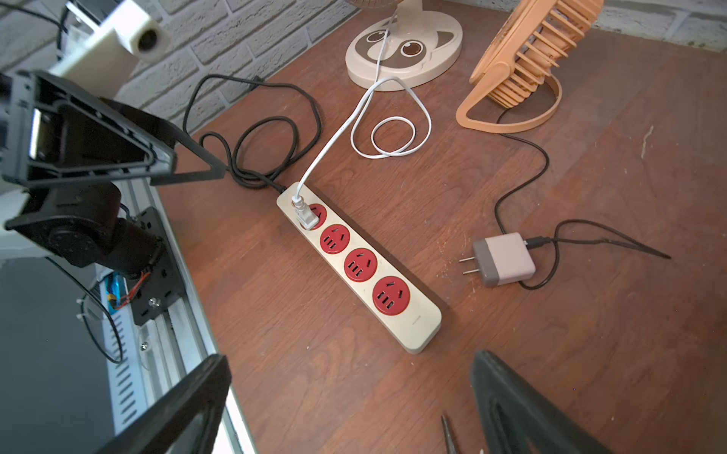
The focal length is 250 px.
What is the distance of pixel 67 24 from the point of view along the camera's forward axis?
209 mm

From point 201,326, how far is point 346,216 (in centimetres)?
22.0

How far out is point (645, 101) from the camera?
32.2 centimetres

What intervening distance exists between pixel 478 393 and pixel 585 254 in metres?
0.249

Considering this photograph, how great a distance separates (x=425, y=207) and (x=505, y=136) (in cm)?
14.9

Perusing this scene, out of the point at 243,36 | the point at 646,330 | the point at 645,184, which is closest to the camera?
the point at 646,330

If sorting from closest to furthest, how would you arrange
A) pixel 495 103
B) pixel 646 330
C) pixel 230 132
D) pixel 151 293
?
pixel 646 330 → pixel 151 293 → pixel 495 103 → pixel 230 132

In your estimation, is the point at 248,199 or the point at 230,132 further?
the point at 230,132

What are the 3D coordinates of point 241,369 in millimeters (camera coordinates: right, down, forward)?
(-120, 150, 279)

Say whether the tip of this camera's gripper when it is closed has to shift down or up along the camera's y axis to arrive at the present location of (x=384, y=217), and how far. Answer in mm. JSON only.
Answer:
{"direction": "up", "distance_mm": 57}

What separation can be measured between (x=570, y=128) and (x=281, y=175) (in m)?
0.403

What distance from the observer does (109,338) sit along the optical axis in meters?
0.334

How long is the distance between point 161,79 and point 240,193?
1.080 ft

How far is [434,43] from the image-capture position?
17.62 inches

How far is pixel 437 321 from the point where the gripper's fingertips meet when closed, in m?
0.160

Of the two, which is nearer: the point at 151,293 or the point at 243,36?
the point at 151,293

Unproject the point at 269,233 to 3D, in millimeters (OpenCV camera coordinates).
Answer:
(-115, 13, 358)

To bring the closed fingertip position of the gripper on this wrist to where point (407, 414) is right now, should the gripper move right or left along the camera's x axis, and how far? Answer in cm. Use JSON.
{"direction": "right", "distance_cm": 4.9}

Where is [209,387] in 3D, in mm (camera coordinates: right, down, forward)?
(-46, 49, 82)

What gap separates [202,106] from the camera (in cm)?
57.8

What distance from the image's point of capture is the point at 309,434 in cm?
23.7

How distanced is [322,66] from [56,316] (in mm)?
595

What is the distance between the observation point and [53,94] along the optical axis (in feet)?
0.557

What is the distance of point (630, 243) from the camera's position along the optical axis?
249 mm

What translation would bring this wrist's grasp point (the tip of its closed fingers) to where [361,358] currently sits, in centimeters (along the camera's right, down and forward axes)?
(0.9, 7.6, 16.2)

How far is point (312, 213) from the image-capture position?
304 millimetres
